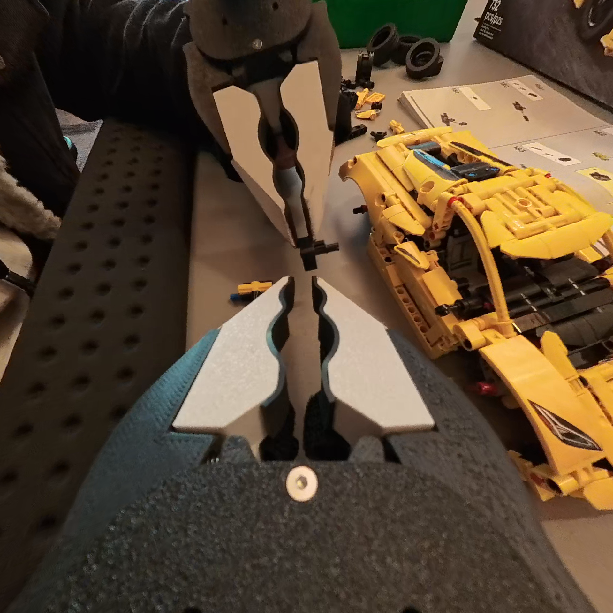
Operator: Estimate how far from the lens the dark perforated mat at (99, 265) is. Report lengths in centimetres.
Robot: That's 18.8 centimetres.
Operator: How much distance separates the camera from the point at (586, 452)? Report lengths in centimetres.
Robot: Its depth is about 10.6 centimetres.
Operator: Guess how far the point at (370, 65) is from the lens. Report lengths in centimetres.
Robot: Roughly 34.0 centimetres.
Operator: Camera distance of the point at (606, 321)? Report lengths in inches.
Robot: The depth is 5.3 inches.
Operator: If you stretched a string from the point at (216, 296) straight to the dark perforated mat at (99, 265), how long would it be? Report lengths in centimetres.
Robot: It comes to 8.6 centimetres.
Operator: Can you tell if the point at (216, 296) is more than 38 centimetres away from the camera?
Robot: nope
